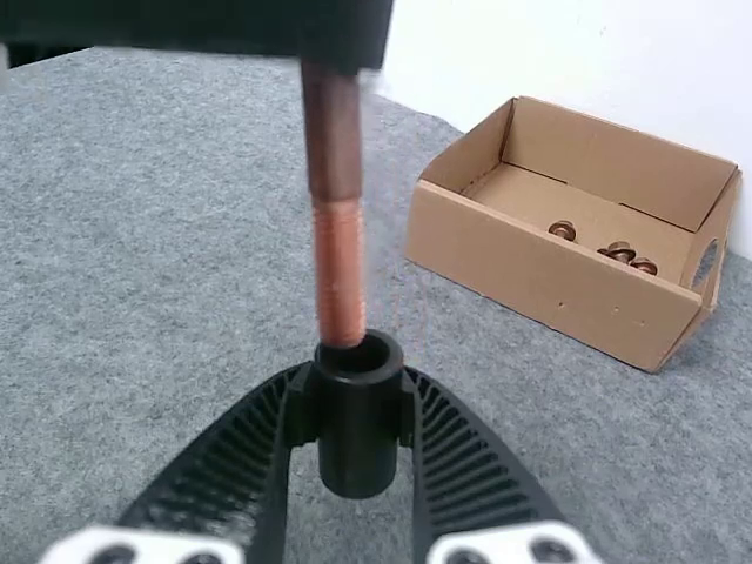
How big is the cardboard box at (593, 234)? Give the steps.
Real span ≈ 19.7 cm
Edge pixels: (419, 178), (719, 275)
Span in the image = sqrt((719 - 419)^2 + (275 - 178)^2) = 315 px
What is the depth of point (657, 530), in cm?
26.7
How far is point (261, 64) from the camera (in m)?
0.623
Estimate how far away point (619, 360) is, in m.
0.343
